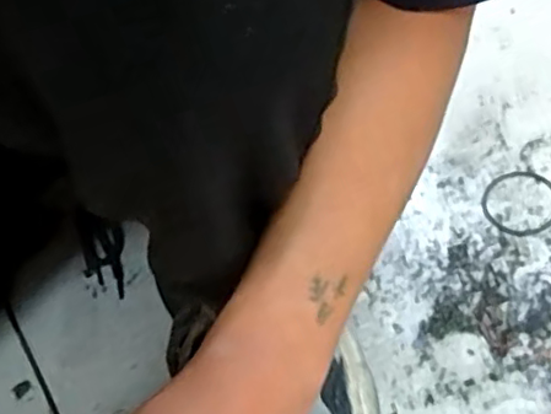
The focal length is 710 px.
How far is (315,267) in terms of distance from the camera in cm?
30.9

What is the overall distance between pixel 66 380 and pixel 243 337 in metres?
0.254

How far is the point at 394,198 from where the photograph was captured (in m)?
0.330

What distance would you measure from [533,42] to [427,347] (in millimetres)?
317

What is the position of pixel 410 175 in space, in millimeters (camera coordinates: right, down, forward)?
(64, -15, 335)

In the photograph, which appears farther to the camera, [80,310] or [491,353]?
[80,310]

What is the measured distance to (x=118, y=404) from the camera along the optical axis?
0.495 metres

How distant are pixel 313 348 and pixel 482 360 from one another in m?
0.197

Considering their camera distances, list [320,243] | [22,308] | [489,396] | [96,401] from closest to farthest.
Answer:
[320,243] → [489,396] → [96,401] → [22,308]

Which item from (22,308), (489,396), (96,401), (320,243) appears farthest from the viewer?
(22,308)

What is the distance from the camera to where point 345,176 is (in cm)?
31.6

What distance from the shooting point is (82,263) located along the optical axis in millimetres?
571

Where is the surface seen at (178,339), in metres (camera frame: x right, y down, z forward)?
(-0.053, 0.075, 0.423)

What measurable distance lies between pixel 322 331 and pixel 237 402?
0.046 meters

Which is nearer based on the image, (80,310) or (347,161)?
(347,161)

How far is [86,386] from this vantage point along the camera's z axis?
19.94 inches

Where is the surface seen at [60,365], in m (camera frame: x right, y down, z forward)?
(-0.143, 0.107, 0.519)

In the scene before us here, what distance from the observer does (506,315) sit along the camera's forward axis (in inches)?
18.43

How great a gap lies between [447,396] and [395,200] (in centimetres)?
17.9

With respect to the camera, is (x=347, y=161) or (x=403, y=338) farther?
(x=403, y=338)

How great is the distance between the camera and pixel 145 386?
49.7 centimetres

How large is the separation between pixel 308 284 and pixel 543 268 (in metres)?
0.246

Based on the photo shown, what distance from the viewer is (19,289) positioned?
0.563 m
